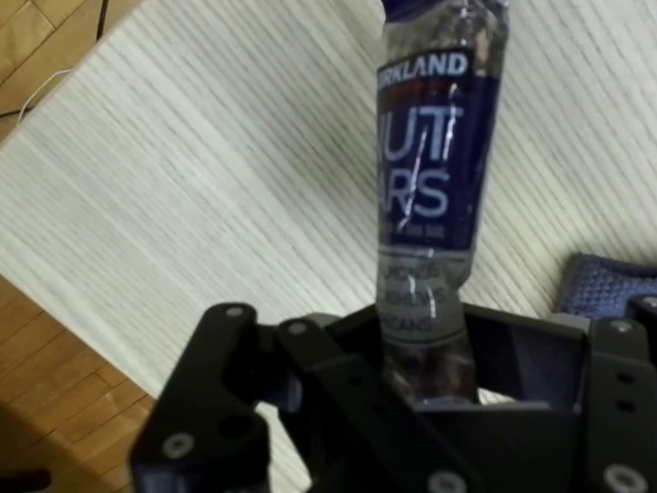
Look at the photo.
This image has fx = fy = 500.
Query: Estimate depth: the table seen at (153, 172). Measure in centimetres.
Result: 18.5 centimeters.
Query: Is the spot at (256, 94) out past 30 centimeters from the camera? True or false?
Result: False.
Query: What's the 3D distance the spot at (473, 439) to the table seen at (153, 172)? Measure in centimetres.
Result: 14.6 centimeters.
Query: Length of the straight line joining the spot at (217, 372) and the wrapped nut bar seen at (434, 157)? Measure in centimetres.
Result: 6.9 centimeters.
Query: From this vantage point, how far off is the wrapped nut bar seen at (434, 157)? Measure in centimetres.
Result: 11.9 centimeters.
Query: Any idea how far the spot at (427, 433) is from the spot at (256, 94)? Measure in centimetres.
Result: 13.2 centimeters.
